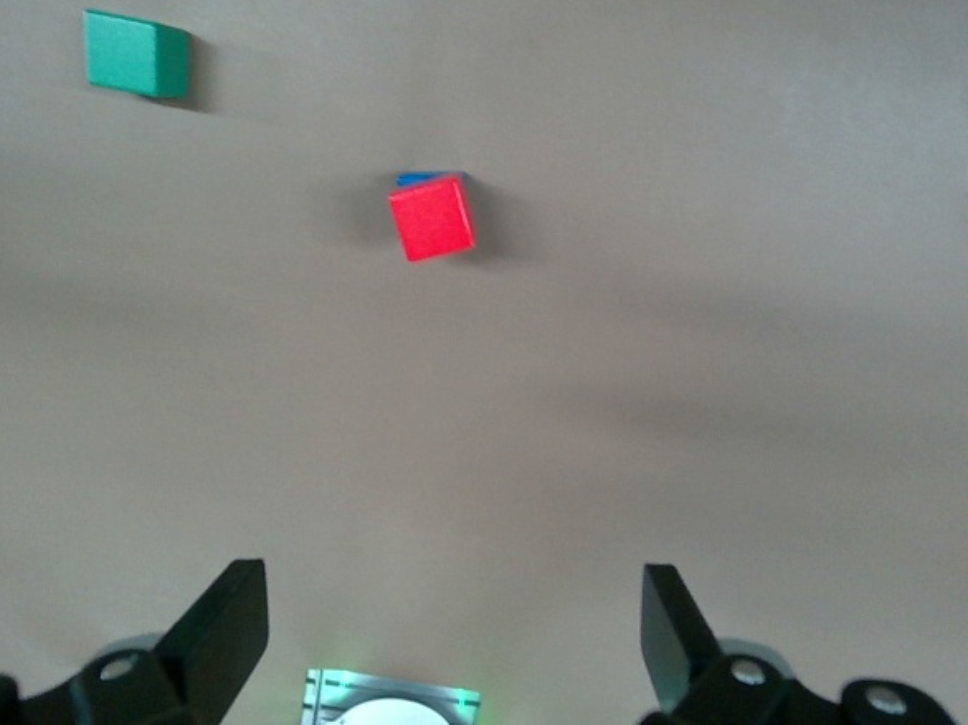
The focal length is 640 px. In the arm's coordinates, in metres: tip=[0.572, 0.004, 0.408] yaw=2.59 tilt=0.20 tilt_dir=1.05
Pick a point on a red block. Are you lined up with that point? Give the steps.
Red block: pixel (430, 212)
Where the gripper would land: (481, 269)
Error right in the image ≈ -0.032 m
Error up in the image ≈ 0.060 m
Image right, in the arm's axes = (cos(yaw), sin(yaw)) = (cos(2.59), sin(2.59)) = (-0.852, 0.524)
Image up, in the arm's axes = (-sin(yaw), cos(yaw)) = (-0.524, -0.852)
Move = error right × image right + error up × image up = -0.032 × (-0.852, 0.524) + 0.060 × (-0.524, -0.852) = (-0.004, -0.068) m
Goal = tip + move = (0.572, 0.004) + (-0.004, -0.068) = (0.568, -0.064) m
Distance to move = √((-0.004)² + (-0.068)²) = 0.068 m
Lined up (within 0.02 m)? 0.068 ≥ 0.02, so no
